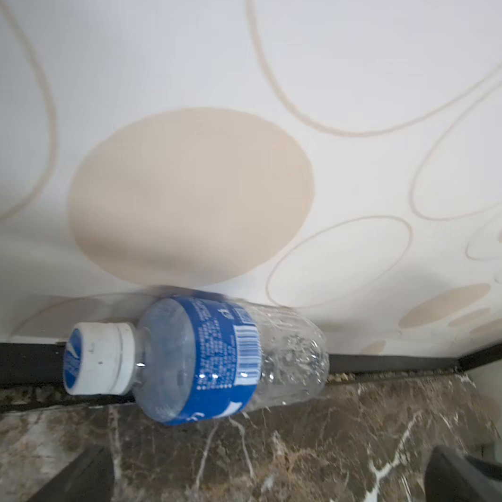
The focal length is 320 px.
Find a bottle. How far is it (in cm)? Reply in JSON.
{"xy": [210, 358], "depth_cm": 15.9}
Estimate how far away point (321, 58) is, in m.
0.097
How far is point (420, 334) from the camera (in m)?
0.453
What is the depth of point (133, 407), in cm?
17.9
